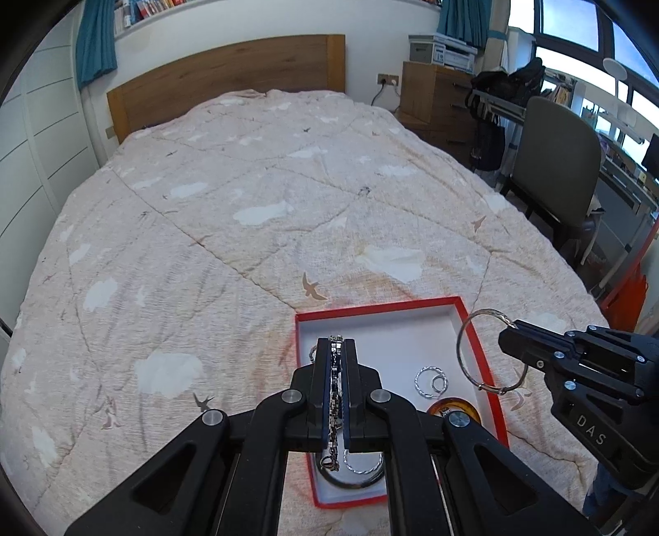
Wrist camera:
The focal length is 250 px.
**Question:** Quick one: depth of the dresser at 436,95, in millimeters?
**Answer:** ~1165 millimetres

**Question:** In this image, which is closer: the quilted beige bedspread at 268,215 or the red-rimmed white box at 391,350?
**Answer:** the red-rimmed white box

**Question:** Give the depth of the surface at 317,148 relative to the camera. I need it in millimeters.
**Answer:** ~695 millimetres

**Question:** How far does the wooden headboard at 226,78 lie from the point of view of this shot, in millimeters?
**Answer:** ~1051 millimetres

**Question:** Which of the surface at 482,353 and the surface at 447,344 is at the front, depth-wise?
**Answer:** the surface at 482,353

